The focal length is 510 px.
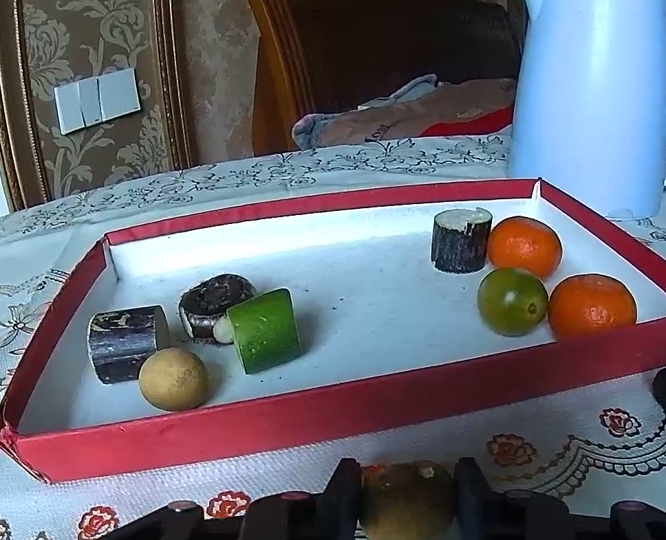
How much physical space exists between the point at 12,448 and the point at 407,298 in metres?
0.207

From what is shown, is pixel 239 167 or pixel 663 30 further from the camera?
pixel 239 167

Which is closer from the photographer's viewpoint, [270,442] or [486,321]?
[270,442]

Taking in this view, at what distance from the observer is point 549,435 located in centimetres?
17.8

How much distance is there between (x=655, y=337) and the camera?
19.4 centimetres

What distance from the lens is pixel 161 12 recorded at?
2.986ft

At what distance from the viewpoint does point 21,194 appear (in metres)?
0.764

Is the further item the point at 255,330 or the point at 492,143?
the point at 492,143

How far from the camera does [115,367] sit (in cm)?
21.7

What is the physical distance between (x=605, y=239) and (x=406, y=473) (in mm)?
228

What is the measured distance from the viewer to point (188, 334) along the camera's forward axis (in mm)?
252

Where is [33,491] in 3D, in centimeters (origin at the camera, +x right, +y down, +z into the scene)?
(-12.8, 8.4, 17.3)

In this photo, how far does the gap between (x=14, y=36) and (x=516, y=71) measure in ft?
7.686

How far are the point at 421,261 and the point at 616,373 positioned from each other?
0.144 m

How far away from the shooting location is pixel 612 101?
0.356 m

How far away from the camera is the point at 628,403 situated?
7.45 inches

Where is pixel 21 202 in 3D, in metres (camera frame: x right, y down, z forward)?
(-0.533, -0.134, 0.764)

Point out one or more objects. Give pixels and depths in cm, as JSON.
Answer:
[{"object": "red tray", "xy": [344, 404], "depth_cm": 17.9}, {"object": "brown longan", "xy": [406, 507], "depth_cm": 12.5}]
